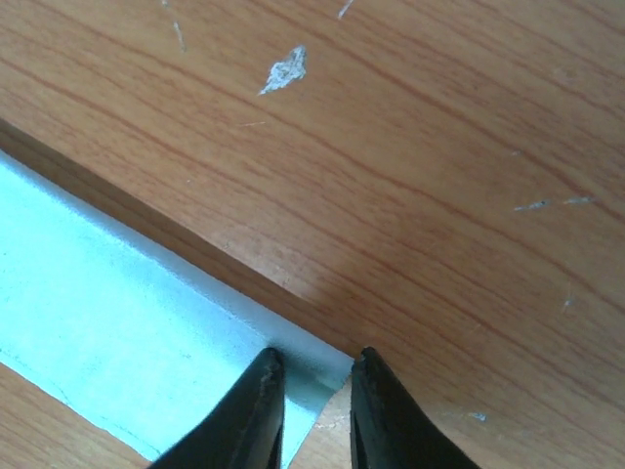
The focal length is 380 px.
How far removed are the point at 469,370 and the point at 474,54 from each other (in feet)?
0.235

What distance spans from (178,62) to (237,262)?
0.051m

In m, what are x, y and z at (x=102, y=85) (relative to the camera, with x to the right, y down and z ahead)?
(-0.054, -0.038, 0.097)

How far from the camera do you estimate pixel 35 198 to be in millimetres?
103

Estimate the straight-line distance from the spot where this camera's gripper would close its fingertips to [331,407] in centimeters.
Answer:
1.5

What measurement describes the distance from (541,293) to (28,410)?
0.155 metres

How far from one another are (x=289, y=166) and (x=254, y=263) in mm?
26

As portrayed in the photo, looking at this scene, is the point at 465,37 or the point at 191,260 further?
the point at 191,260

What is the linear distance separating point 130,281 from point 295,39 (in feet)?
0.245

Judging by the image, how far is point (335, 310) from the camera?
0.096m

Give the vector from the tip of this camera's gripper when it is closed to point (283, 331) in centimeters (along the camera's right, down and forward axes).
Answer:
(-0.9, -0.8, 0.0)

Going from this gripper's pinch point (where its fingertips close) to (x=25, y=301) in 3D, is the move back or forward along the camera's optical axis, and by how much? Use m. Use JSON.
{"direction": "forward", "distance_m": 0.018}

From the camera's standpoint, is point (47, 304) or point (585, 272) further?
point (47, 304)

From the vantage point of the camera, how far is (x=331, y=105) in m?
0.086

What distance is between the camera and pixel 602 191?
0.079 metres

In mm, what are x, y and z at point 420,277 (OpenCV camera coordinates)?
(25, 11, 90)

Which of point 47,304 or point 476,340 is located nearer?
point 476,340

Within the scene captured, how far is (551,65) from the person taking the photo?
7.6 cm

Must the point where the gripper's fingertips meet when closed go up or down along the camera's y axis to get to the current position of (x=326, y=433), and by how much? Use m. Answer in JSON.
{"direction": "down", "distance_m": 0.022}

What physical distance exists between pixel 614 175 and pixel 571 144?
0.011m

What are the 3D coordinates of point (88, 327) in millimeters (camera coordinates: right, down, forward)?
(-65, 28, 110)

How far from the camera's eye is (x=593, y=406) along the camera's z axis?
0.087 meters

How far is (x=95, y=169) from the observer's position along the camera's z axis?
10.2 cm

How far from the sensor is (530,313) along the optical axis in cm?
8.6

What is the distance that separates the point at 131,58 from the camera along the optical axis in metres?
0.094
